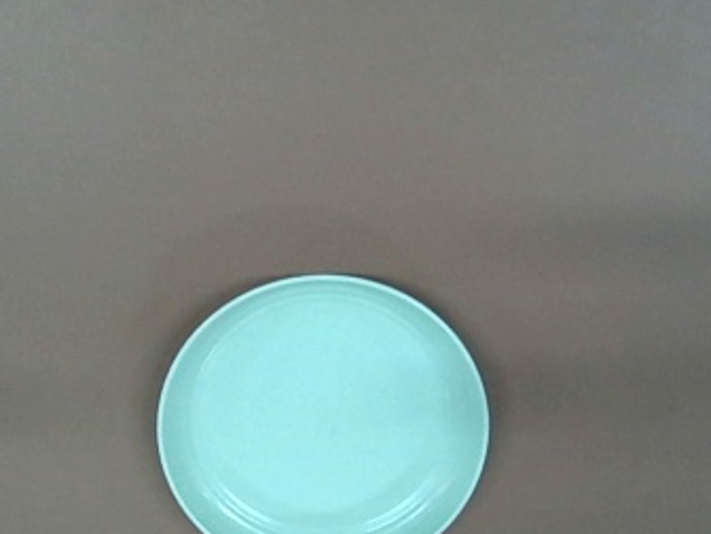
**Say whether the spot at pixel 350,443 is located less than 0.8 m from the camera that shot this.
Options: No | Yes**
Yes

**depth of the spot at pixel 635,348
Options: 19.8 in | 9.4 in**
19.8 in

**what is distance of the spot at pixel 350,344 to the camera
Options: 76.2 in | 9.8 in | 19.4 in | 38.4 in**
19.4 in

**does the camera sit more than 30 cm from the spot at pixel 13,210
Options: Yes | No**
Yes

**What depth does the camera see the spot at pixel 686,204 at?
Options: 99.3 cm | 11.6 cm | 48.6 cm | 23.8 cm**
48.6 cm

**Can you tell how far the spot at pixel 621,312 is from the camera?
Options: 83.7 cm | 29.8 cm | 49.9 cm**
49.9 cm

